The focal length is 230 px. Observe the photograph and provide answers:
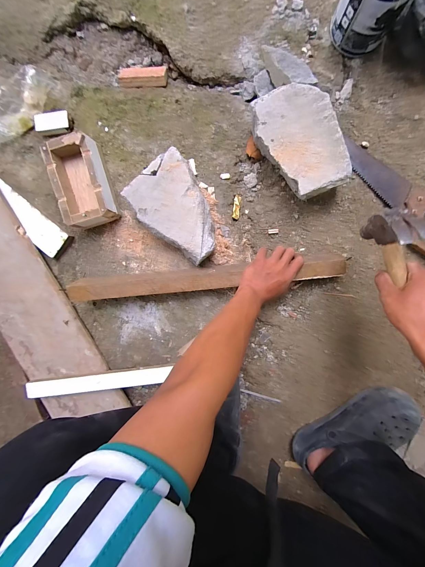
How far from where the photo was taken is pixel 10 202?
535 millimetres

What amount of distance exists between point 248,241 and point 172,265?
181 millimetres

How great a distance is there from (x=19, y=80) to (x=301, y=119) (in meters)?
0.578

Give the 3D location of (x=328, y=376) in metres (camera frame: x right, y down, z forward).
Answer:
(0.267, 0.213, 0.527)

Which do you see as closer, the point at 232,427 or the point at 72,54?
the point at 232,427

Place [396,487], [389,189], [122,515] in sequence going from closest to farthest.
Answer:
[122,515], [396,487], [389,189]

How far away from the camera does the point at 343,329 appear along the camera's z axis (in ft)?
1.687

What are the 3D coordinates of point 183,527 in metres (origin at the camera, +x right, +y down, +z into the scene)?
(-0.018, 0.159, 0.155)

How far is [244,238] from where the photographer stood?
52.9 centimetres

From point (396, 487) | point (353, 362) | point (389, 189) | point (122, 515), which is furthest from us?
point (353, 362)

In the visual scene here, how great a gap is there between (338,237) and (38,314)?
0.685 m

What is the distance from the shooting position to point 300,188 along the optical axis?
1.385ft

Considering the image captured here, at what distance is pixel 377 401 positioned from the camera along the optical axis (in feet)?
1.556

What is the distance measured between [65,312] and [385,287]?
62.7 cm

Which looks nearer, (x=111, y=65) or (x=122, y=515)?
(x=122, y=515)

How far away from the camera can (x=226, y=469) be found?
44.7 cm

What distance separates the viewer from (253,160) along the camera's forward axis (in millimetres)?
506

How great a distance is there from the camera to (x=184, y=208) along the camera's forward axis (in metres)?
0.450

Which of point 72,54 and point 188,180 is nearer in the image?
point 188,180

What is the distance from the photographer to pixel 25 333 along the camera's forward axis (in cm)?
55.6

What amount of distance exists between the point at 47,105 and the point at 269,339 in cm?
72.5

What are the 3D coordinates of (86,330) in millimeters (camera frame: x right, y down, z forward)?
(-292, 109, 563)

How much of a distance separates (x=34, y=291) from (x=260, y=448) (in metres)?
0.646
